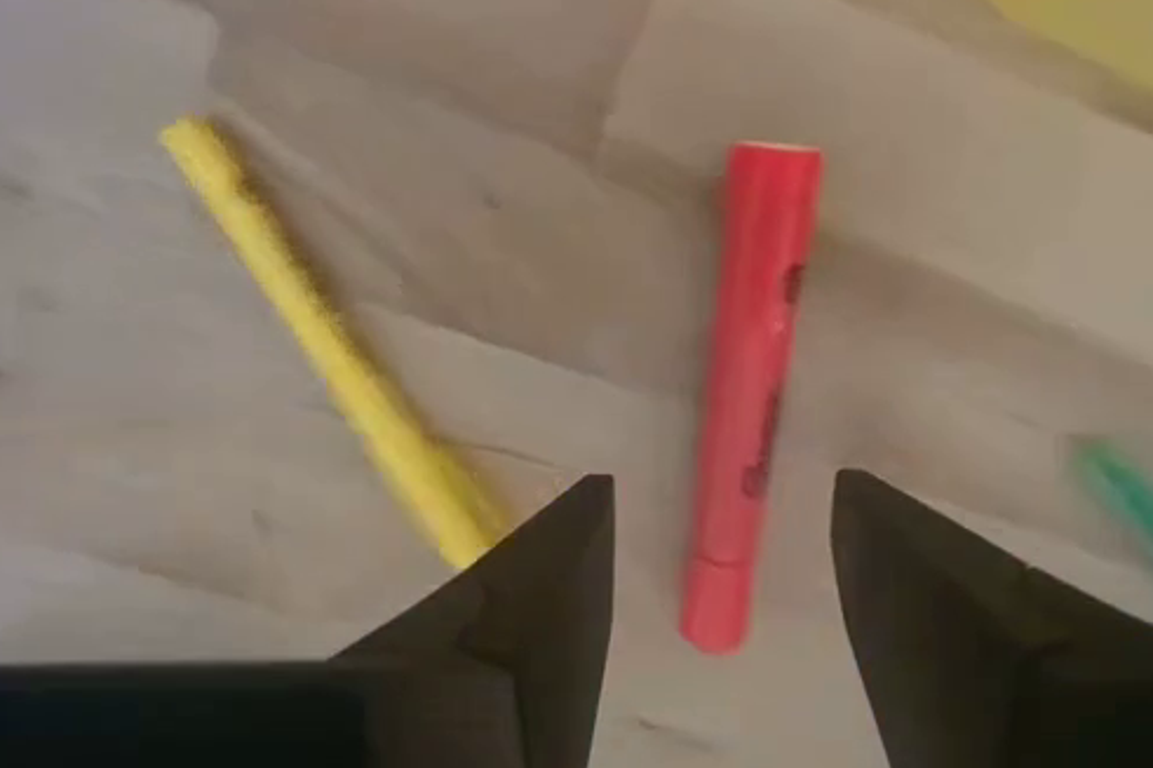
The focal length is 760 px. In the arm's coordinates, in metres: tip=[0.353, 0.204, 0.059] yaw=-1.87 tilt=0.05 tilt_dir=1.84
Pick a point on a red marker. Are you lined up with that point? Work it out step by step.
Red marker: at (750, 393)
Where the gripper would land: (720, 364)
Gap right in the picture ~ 0.007 m
Gap up in the picture ~ -0.005 m
Picture right, in the arm's axes = (cos(yaw), sin(yaw)) = (cos(-1.87), sin(-1.87)) = (-0.295, -0.956)
Picture up, in the arm's axes = (-sin(yaw), cos(yaw)) = (0.956, -0.295)
Move = gap right * picture right + gap up * picture up = 0.007 * (-0.295, -0.956) + (-0.005) * (0.956, -0.295) = (-0.007, -0.005) m
Target = tip + move = (0.353, 0.204) + (-0.007, -0.005) = (0.346, 0.199) m
Length of the move = sqrt((-0.007)**2 + (-0.005)**2) = 0.009 m
Lined up (within 0.02 m)? 0.009 < 0.02, so yes
